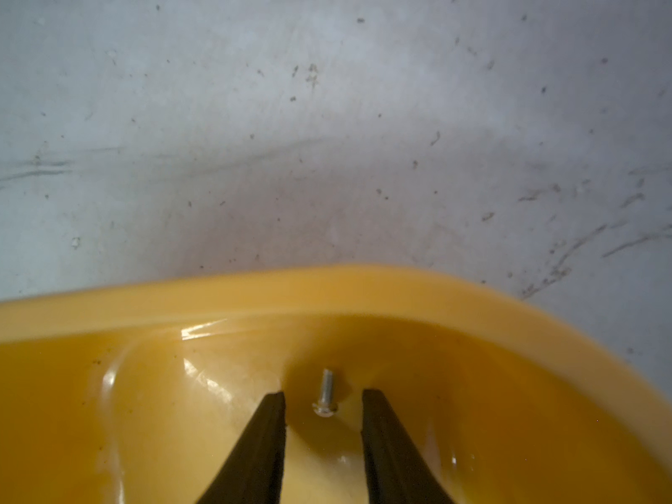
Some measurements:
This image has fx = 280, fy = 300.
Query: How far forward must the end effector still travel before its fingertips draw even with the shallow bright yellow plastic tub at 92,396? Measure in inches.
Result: 0.4
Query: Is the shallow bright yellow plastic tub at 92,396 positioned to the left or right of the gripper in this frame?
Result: left
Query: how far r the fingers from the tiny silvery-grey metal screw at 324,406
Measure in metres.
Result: 0.004
